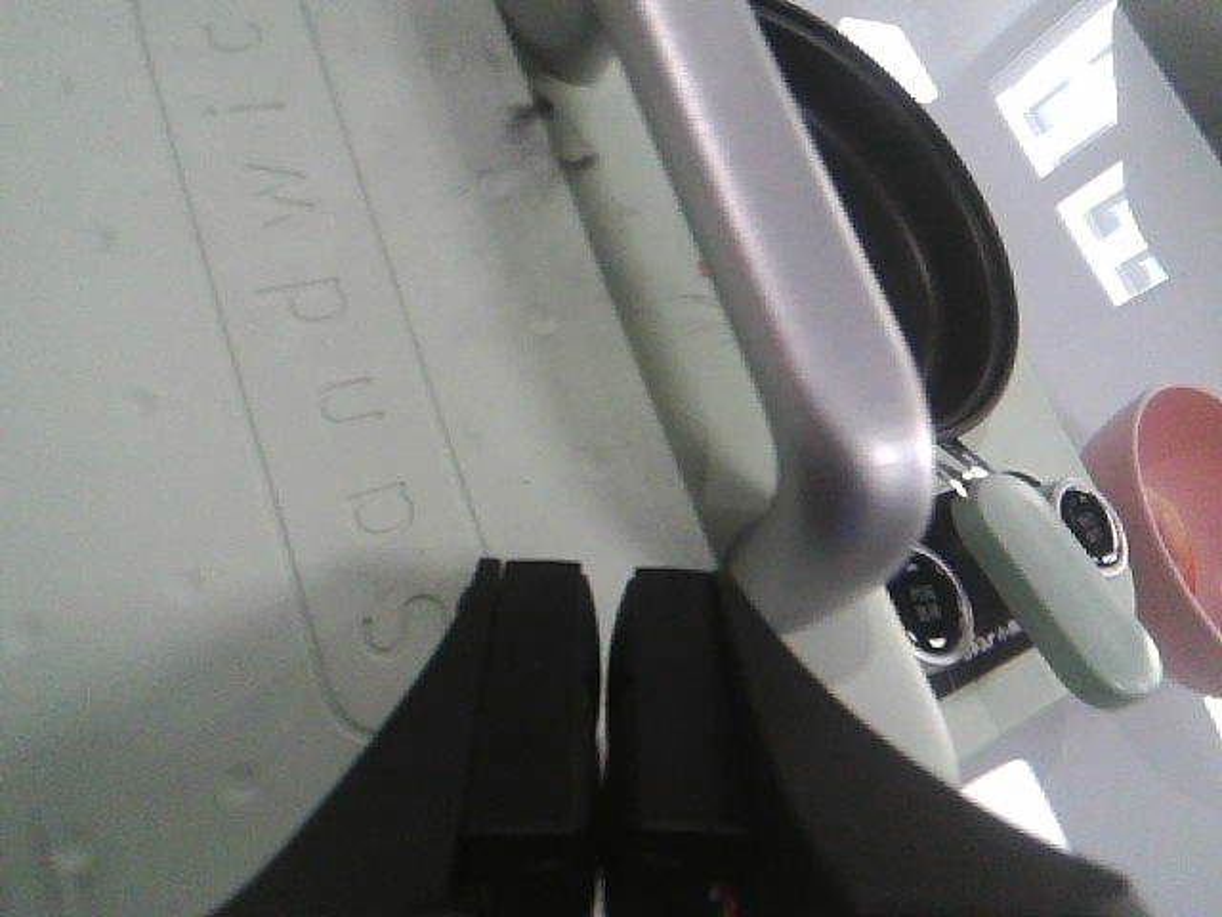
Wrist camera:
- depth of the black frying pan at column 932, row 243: 341 mm.
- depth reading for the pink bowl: 415 mm.
